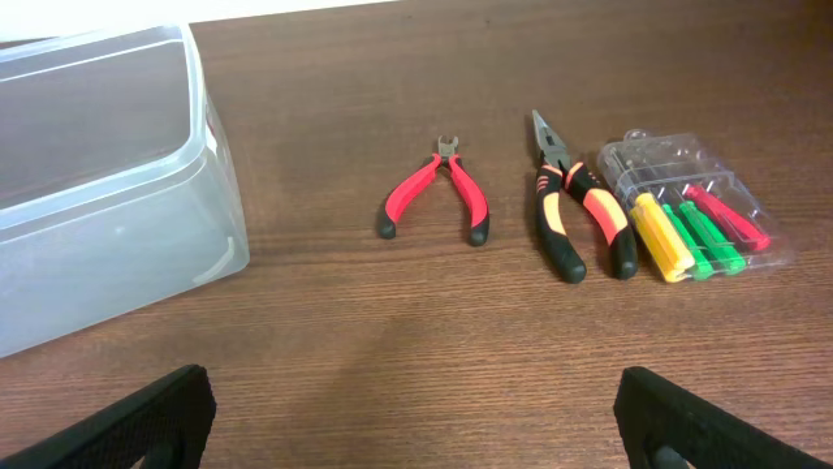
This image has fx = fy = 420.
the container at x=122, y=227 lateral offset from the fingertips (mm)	139 to the left
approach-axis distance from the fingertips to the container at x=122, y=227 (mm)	110
